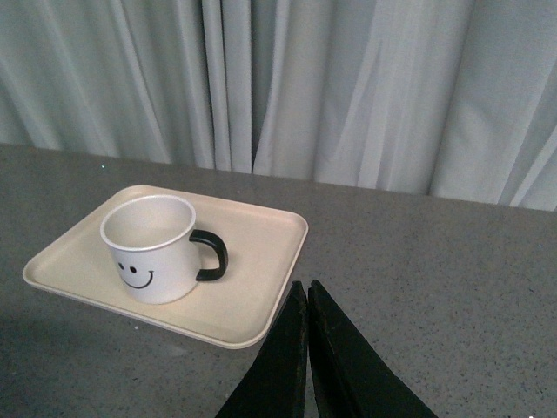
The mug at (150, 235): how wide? 8.3 centimetres
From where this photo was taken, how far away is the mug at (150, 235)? 40.1 centimetres
